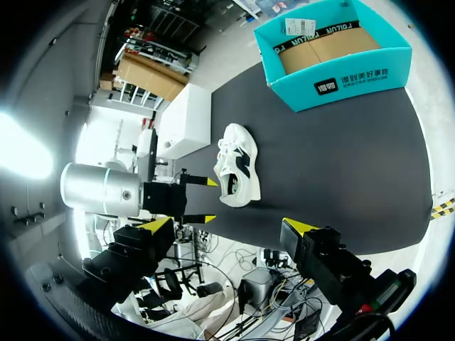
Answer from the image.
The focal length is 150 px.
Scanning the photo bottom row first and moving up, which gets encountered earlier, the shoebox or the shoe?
The shoe
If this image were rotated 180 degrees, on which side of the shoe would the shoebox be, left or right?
Left
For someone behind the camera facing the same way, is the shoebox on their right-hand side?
Yes
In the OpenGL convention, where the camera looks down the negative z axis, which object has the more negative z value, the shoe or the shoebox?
The shoe
